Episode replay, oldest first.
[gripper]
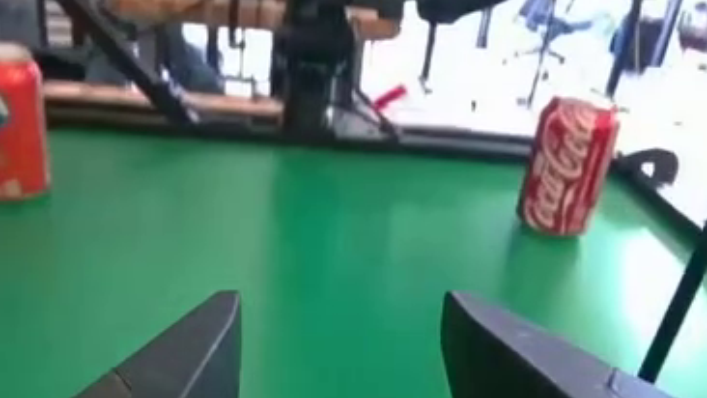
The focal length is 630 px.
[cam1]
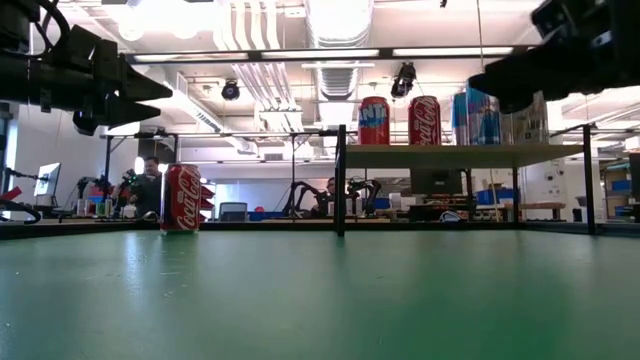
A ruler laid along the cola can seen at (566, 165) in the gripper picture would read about 11.9 cm.
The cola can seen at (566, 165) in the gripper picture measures 6.3 cm across.
